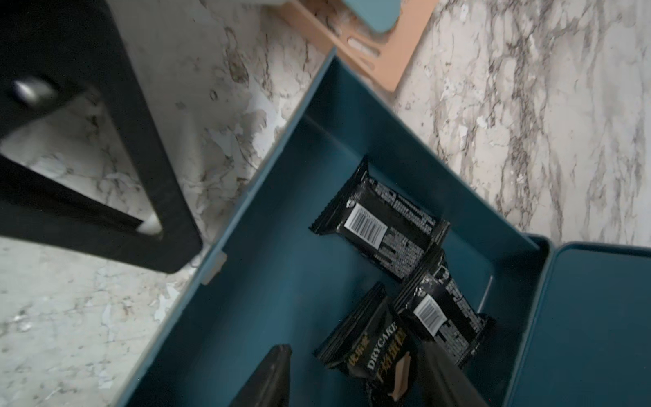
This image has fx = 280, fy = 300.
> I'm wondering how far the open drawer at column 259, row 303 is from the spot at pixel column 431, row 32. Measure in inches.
8.3
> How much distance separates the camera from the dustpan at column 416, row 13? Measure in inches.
6.9
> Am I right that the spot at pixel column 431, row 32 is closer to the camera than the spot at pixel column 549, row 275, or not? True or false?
False.
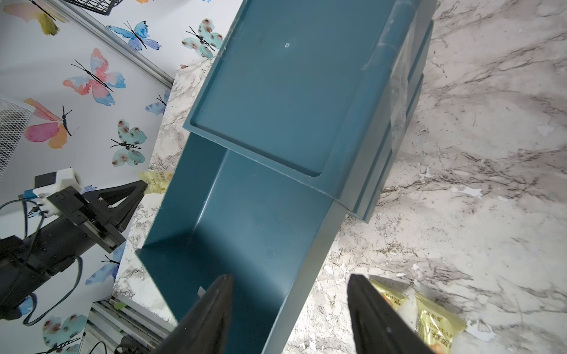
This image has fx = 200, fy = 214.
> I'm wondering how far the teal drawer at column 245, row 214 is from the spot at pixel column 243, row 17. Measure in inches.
8.2
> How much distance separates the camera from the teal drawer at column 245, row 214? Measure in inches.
9.3
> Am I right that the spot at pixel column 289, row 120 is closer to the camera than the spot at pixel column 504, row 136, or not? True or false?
True.
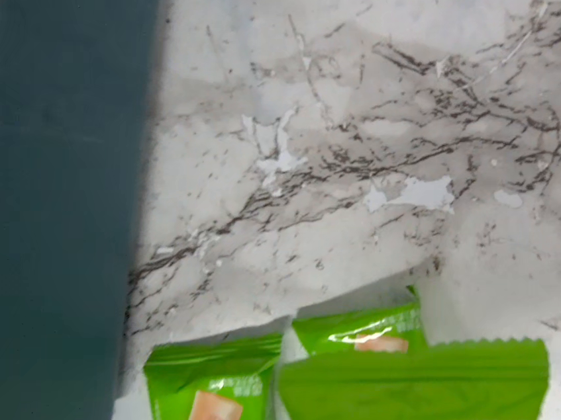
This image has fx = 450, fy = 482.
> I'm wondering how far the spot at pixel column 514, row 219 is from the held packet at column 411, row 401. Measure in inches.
3.8
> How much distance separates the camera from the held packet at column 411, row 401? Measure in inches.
3.0
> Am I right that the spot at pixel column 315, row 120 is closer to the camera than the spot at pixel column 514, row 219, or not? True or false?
False.
